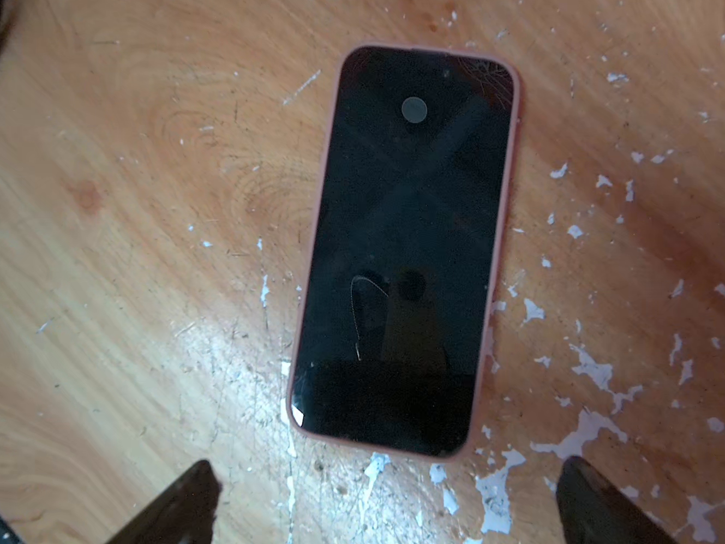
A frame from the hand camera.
How far would my fingertips travel in a straight line to get to the pink phone case at (377, 44)?
Options: 0.329 m | 0.155 m
0.155 m
